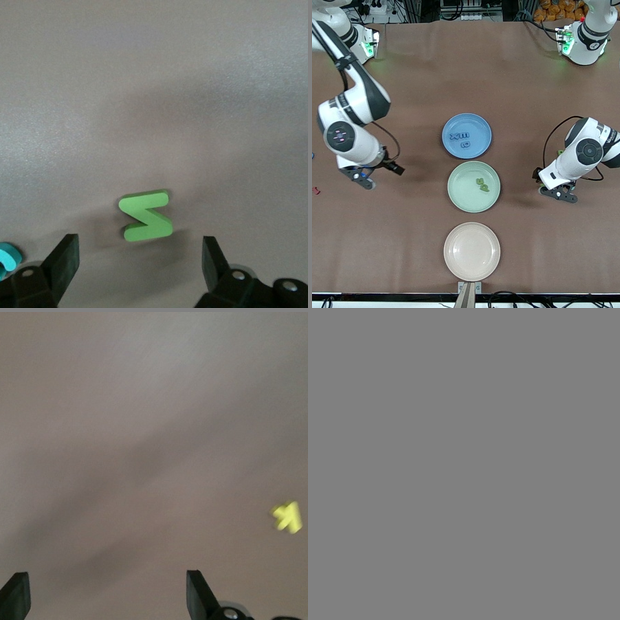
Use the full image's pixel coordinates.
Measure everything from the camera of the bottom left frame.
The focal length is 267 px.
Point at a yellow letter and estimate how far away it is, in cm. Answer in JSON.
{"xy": [286, 515], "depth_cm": 28.3}
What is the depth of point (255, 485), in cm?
27.8
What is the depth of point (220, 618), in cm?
10.2
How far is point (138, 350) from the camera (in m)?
0.244
